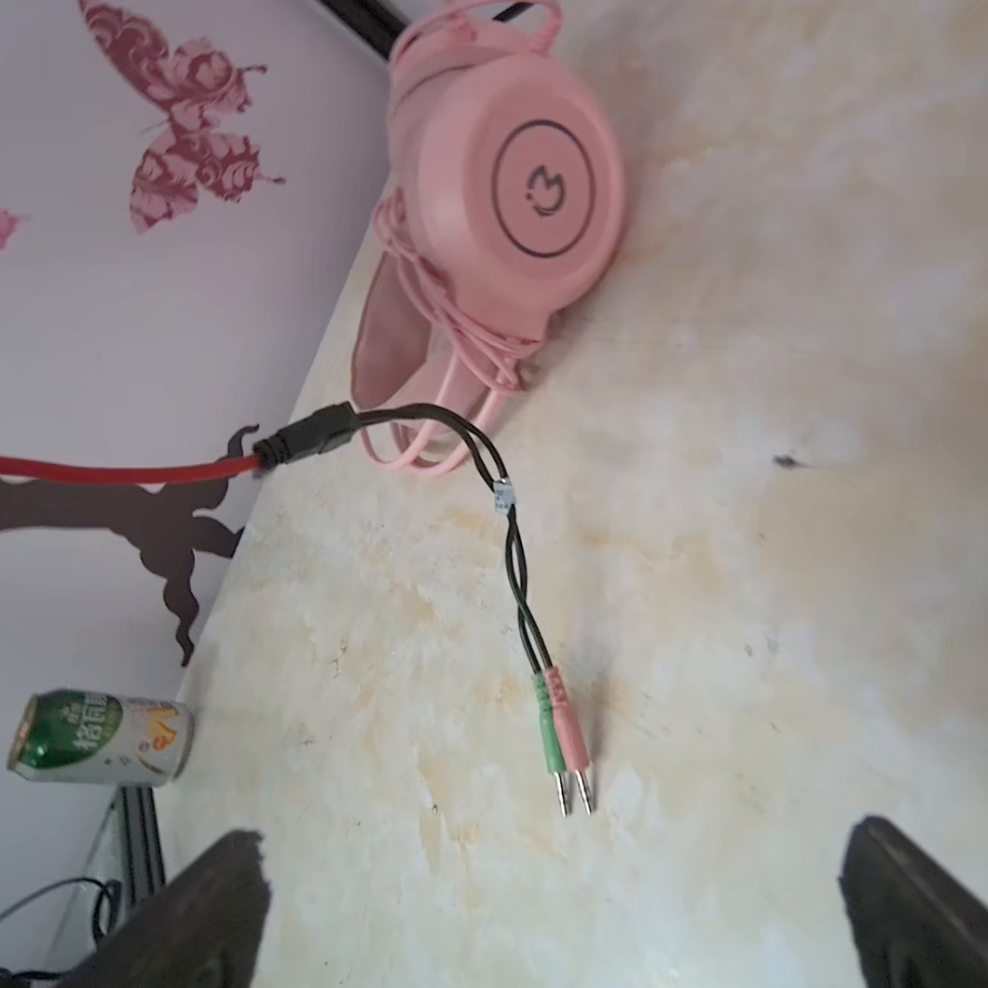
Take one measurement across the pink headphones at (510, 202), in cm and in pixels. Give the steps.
Actual size ~ 10.5 cm
Edge pixels: (393, 188), (622, 217)
Size in the image = sqrt((622 - 393)**2 + (217 - 188)**2) = 231 px
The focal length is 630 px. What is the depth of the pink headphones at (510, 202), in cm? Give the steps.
Distance from the camera = focal length * actual size / size in the image = 630 * 10.5 / 231 = 28.6 cm
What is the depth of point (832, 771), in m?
0.168
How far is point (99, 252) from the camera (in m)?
0.565
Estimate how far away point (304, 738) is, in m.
0.393
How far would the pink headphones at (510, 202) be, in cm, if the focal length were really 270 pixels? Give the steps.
Distance from the camera = focal length * actual size / size in the image = 270 * 10.5 / 231 = 12.3 cm
